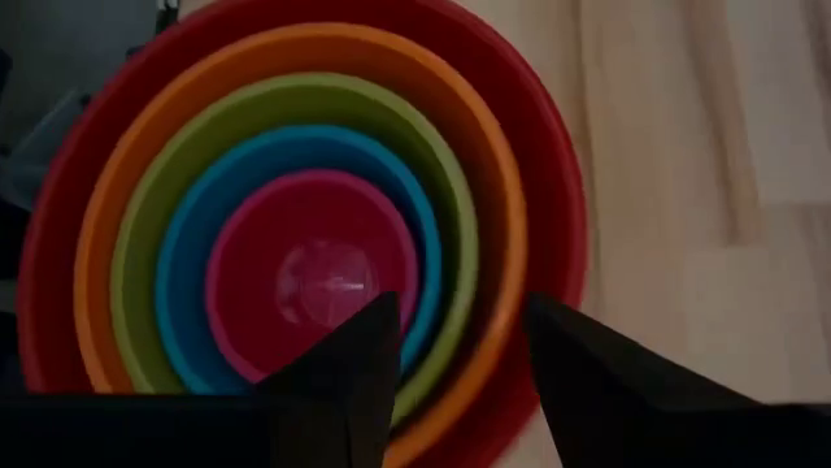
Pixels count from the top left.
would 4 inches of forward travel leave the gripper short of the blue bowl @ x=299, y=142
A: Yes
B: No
A
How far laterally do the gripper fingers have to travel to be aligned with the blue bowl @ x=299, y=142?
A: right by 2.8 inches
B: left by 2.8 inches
B
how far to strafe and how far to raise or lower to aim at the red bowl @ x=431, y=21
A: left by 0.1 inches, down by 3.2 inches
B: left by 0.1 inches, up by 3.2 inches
B
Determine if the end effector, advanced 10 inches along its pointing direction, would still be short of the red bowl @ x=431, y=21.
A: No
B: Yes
A
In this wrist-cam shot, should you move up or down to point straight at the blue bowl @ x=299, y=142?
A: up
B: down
A
